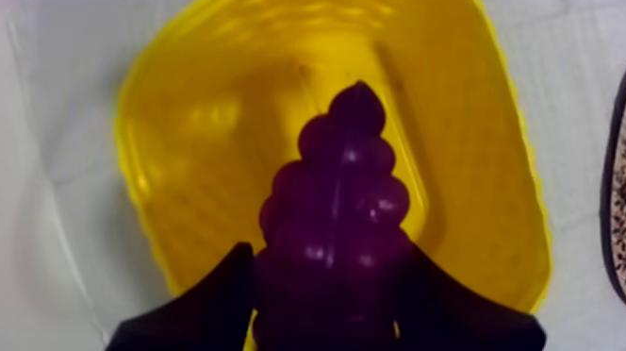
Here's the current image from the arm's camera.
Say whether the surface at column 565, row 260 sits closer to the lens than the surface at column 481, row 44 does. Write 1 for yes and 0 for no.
0
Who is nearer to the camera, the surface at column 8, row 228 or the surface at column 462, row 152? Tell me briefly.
The surface at column 462, row 152, it seems.
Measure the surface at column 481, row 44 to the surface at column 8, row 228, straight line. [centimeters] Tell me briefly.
They're about 41.9 cm apart.
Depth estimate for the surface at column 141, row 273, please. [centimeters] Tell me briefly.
It's about 31.6 cm away.
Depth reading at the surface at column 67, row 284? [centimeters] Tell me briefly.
Depth: 32.5 cm.
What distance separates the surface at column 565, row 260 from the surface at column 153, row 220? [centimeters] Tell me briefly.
It's about 32.2 cm.
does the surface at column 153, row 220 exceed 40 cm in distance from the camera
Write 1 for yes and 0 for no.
0
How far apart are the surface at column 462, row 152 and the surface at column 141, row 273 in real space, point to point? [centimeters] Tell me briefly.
~29.8 cm
